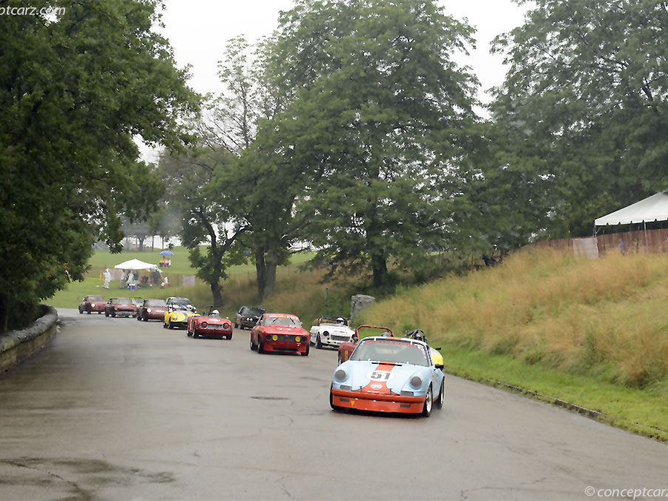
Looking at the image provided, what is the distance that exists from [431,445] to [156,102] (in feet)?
45.6

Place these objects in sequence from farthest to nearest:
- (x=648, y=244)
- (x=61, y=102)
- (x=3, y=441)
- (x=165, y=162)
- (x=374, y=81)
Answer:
(x=165, y=162) → (x=374, y=81) → (x=648, y=244) → (x=61, y=102) → (x=3, y=441)

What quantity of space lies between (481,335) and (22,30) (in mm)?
16409

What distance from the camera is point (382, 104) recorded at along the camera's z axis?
145ft

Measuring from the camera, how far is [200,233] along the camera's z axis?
6458 centimetres

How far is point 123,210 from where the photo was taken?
27.9m

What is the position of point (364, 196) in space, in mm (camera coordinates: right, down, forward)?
(1529, -2742, 41456)

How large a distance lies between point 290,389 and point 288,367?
18.3ft

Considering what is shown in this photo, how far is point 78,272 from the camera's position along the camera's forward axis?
149ft

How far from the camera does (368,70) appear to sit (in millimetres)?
44178

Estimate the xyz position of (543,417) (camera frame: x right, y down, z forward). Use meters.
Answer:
(3.82, 3.04, 15.02)

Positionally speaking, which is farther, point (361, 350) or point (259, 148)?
point (259, 148)

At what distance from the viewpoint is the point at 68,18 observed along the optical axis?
65.0 ft

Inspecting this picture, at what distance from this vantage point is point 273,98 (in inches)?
2361

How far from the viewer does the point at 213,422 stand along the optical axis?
12.2 m

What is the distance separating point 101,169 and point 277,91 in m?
35.8

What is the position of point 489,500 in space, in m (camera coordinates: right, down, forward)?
(1.47, 2.36, 7.79)

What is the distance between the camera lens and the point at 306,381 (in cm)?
1946

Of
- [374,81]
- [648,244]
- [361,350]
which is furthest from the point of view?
[374,81]

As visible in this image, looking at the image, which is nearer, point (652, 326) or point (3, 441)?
point (3, 441)

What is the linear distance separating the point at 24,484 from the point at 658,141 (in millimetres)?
39650

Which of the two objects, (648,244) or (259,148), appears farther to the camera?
(259,148)

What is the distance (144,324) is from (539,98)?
26.4 m
